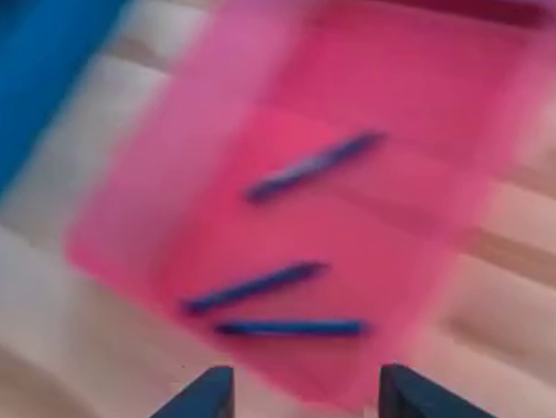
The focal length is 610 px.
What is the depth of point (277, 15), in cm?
39.2
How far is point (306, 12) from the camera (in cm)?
41.3
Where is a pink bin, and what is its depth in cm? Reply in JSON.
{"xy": [403, 43], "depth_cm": 37.4}
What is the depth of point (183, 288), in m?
0.37
